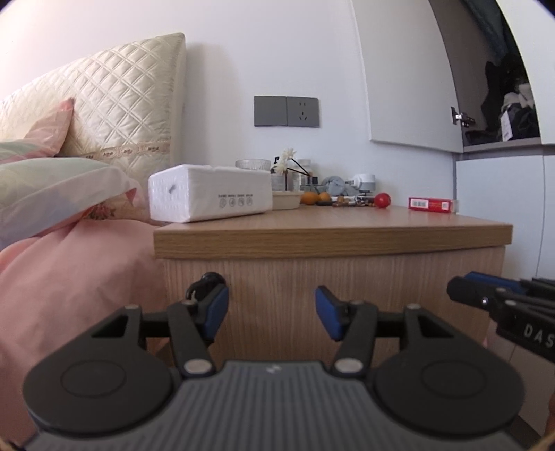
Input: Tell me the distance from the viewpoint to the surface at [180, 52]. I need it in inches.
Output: 19.7 in.
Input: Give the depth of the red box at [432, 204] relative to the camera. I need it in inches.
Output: 14.4 in.
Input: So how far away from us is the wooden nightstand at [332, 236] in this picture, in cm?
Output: 20.4 cm.
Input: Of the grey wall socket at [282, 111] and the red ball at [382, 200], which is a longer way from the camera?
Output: The grey wall socket.
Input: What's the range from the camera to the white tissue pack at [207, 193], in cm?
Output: 24.9 cm.
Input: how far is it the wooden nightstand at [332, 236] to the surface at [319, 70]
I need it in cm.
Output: 59.8 cm.
